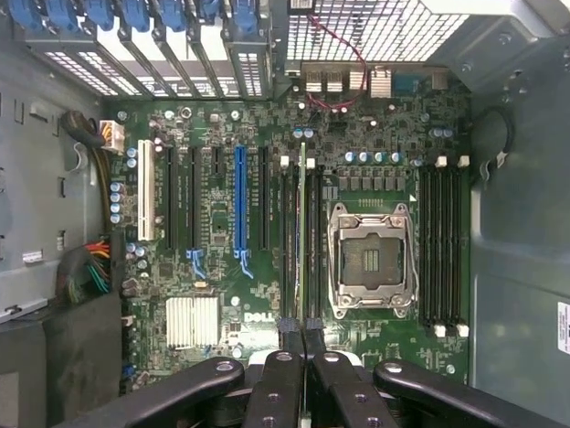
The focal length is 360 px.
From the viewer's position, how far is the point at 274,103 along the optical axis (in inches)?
12.77

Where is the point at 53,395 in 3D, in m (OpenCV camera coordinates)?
(-0.137, 0.108, 0.210)

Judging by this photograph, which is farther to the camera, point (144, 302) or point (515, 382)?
point (144, 302)

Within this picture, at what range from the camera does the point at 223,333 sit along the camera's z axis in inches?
12.66

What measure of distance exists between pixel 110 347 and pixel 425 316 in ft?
0.876

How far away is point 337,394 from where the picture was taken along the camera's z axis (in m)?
0.085

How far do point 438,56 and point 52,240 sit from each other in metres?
0.317

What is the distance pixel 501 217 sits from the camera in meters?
0.289

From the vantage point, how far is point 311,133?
316 mm

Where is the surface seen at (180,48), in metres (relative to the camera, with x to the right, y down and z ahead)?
(-0.065, -0.104, 0.225)

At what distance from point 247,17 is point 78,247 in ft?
0.663

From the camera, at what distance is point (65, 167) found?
0.265 m

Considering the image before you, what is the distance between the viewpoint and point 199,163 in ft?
1.050

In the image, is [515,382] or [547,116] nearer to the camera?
[547,116]

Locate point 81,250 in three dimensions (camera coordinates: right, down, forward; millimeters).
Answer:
(-151, 27, 265)

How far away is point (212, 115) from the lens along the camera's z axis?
0.322m

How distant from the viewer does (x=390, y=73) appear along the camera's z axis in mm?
304

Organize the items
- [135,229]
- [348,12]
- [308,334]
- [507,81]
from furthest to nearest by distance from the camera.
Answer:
1. [135,229]
2. [507,81]
3. [348,12]
4. [308,334]

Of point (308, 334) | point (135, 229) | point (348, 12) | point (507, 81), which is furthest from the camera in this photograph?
point (135, 229)

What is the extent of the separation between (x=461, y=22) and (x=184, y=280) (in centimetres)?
28.8

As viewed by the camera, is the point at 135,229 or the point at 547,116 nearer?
the point at 547,116

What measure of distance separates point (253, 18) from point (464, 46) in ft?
0.487

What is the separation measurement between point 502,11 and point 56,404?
0.338 meters
